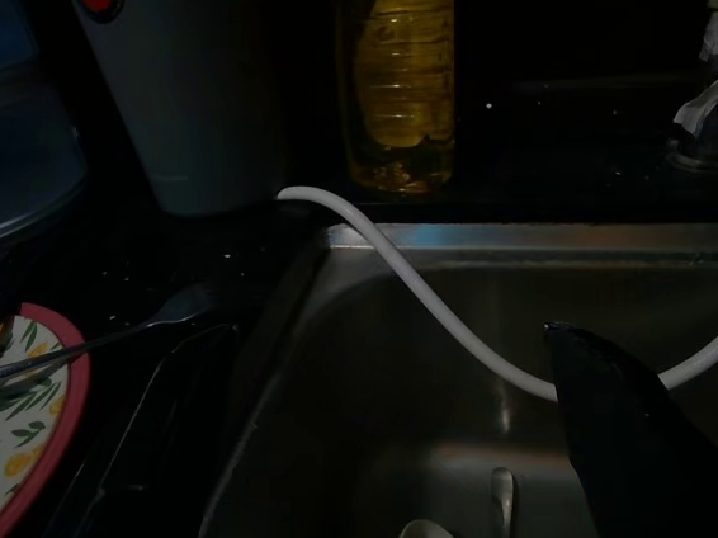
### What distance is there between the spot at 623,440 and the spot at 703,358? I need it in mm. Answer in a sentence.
The distance from the spot at 623,440 to the spot at 703,358 is 313 millimetres.

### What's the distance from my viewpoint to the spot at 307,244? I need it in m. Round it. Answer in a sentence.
The z-distance from the camera to the spot at 307,244 is 0.37 metres.

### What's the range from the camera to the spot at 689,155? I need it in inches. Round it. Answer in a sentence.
In this image, the depth of the spot at 689,155 is roughly 14 inches.

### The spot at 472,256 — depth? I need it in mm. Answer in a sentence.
The estimated depth of the spot at 472,256 from the camera is 360 millimetres.

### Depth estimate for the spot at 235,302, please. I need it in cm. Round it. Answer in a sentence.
Looking through the camera, the spot at 235,302 is about 30 centimetres away.

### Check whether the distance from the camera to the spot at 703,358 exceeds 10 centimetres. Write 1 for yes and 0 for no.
1

